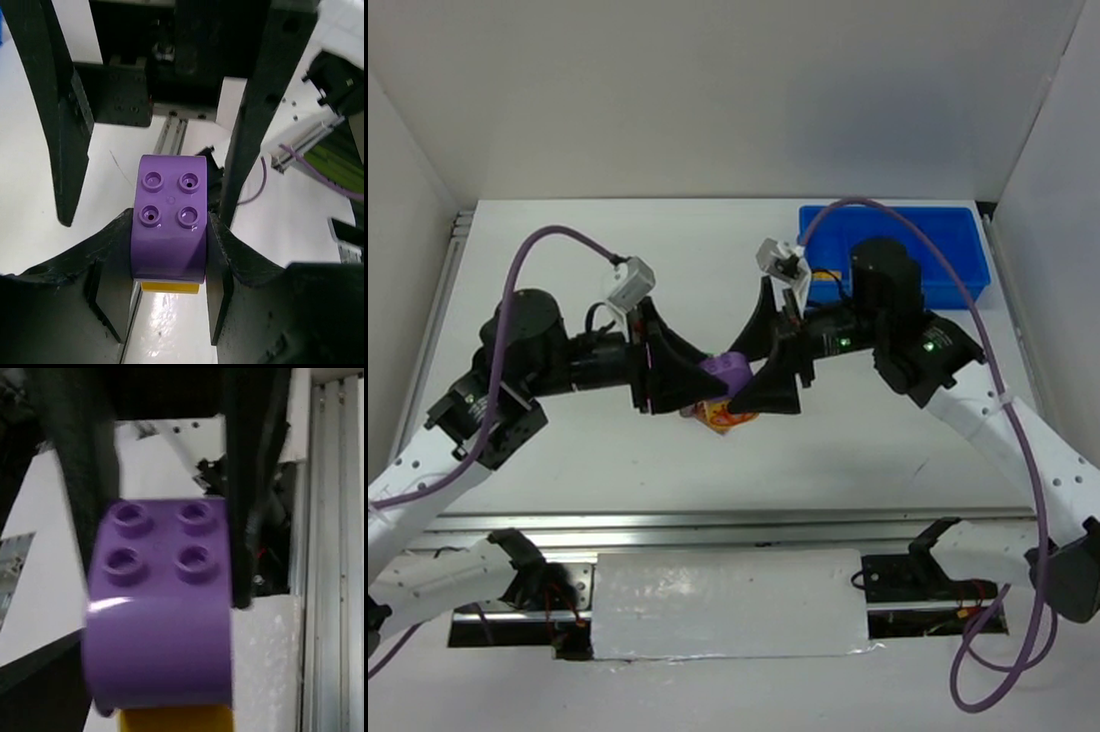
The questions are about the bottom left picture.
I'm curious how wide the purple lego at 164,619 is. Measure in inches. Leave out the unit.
1.2

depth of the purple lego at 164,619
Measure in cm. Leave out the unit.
10.4

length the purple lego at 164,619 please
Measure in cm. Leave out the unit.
5.3

